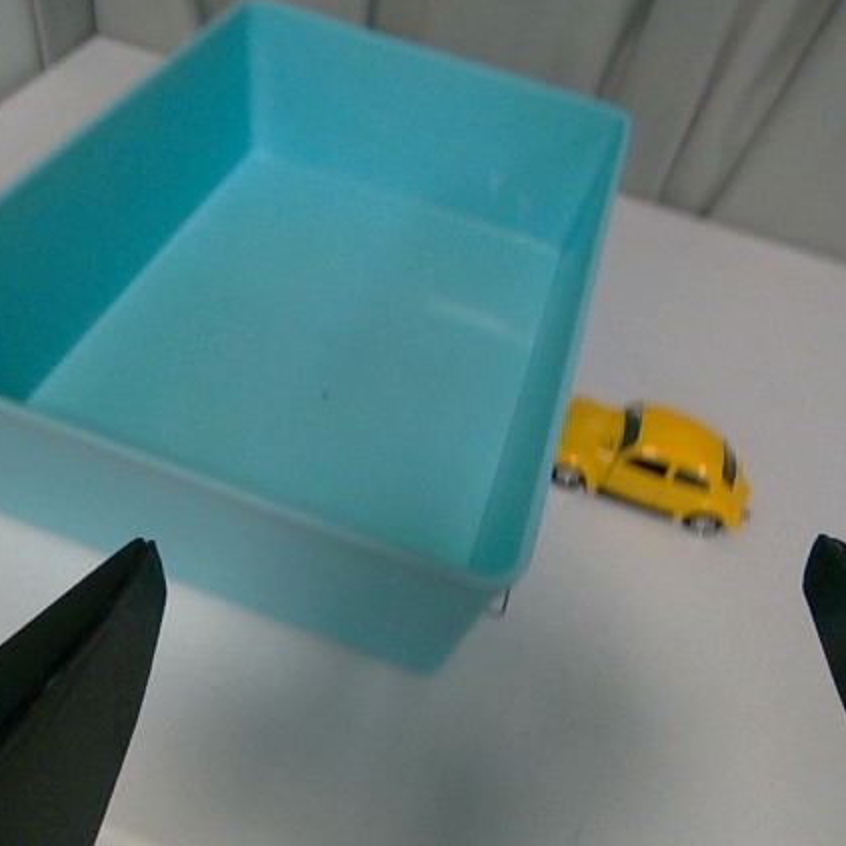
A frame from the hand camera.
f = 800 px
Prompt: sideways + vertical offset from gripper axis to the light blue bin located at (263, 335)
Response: 8.2 cm to the left, then 12.5 cm down

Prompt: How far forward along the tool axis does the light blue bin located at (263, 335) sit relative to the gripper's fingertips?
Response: 30.5 cm

